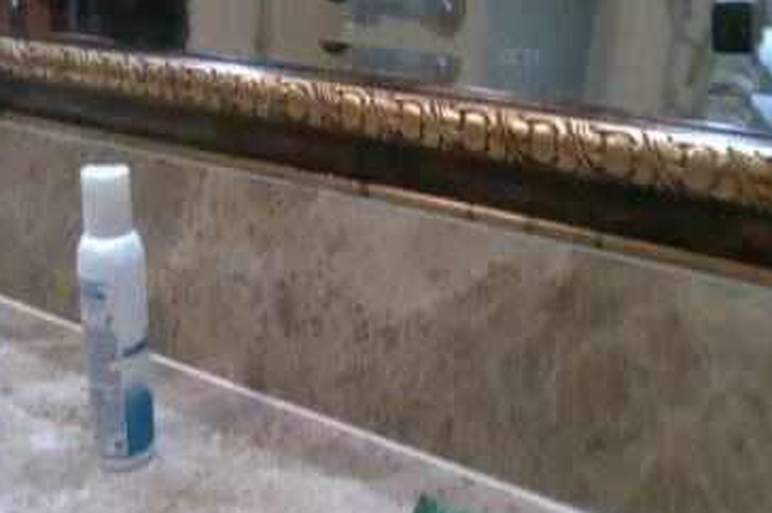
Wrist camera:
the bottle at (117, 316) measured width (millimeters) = 37
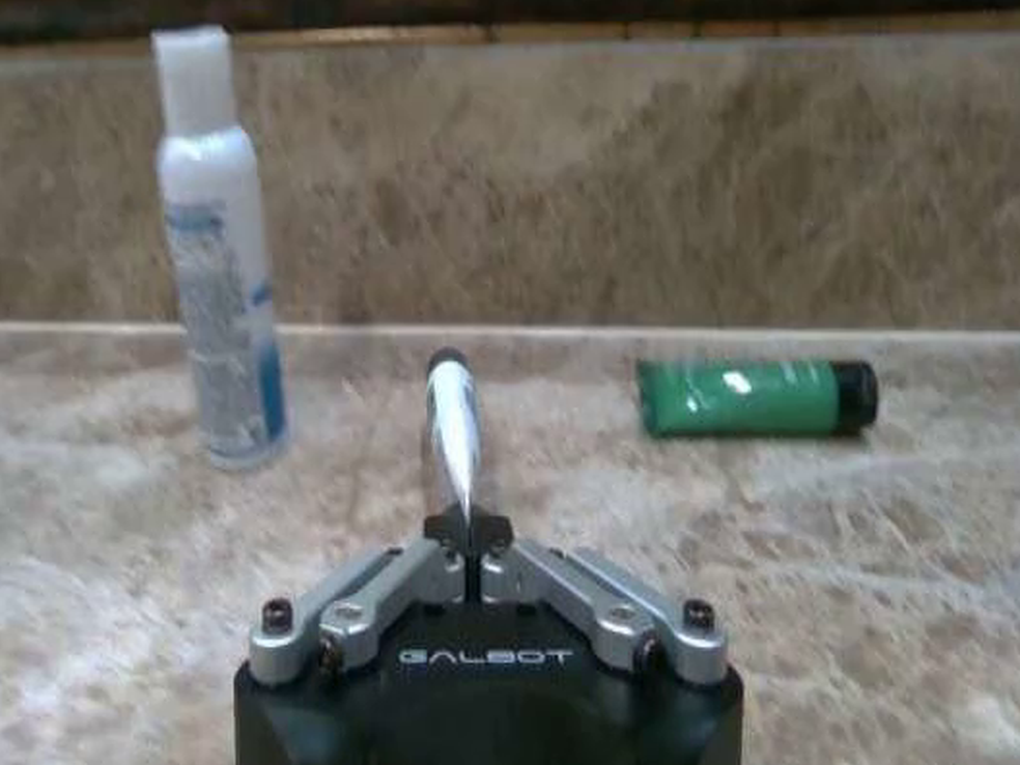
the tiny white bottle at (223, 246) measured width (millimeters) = 37
